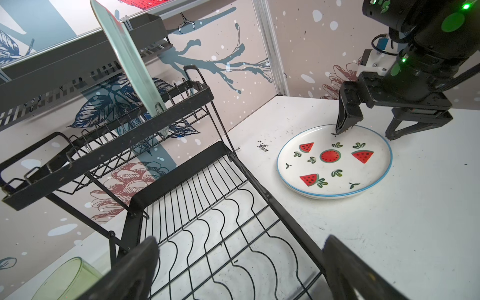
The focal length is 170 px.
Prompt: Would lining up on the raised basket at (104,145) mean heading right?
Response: No.

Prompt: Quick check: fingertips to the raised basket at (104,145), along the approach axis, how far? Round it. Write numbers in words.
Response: Twelve centimetres.

